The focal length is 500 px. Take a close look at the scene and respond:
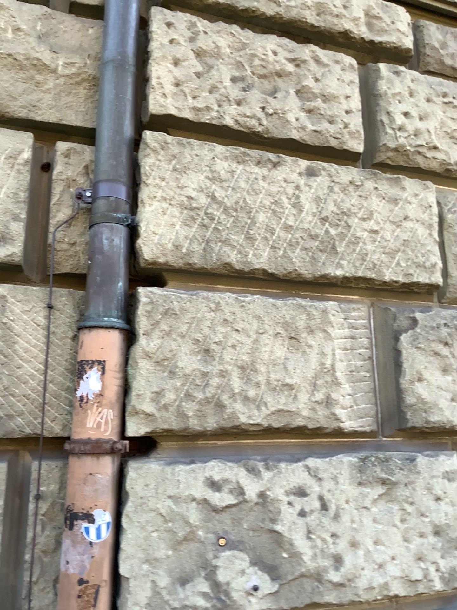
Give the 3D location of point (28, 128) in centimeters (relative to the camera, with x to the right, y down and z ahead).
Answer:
(-67, -57, 170)

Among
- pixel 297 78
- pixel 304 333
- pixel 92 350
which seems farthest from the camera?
pixel 297 78

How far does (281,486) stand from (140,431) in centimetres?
45

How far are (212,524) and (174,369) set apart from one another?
45 cm

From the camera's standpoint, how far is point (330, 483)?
157 cm

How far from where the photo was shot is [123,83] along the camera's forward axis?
163 centimetres

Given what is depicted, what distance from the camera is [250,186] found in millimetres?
1704

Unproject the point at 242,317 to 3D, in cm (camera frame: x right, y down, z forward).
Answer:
(5, 6, 158)

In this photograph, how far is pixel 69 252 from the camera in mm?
1582

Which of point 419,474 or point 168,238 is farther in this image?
point 419,474

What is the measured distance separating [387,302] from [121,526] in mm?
1205

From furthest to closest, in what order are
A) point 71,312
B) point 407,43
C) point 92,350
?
point 407,43 → point 71,312 → point 92,350

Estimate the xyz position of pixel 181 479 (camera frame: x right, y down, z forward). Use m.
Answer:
(-0.13, 0.51, 1.41)

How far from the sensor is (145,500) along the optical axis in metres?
1.38

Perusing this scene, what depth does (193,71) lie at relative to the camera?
1.74 meters

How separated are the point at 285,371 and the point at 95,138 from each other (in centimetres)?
98

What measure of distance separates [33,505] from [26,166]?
1.03 meters

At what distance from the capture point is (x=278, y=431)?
1.62m

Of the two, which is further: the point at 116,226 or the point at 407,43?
the point at 407,43

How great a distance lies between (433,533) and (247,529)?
2.11 feet

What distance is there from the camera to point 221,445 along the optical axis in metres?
1.57

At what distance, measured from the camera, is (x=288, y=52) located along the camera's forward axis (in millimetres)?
1887
